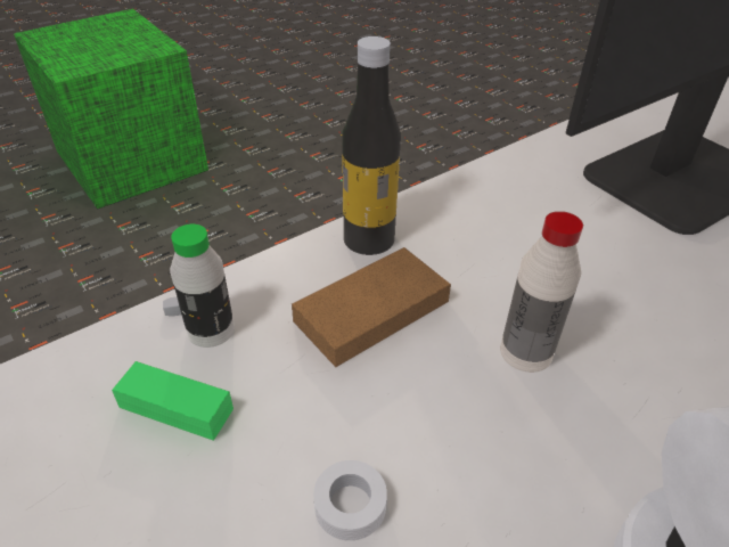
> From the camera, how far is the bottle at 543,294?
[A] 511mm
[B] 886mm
A
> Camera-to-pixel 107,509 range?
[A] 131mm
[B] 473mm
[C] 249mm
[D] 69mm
B
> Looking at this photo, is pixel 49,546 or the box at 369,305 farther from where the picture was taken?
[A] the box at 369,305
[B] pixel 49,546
A
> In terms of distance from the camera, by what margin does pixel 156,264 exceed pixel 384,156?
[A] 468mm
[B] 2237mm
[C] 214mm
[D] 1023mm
D
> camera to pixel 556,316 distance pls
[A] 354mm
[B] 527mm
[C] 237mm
B
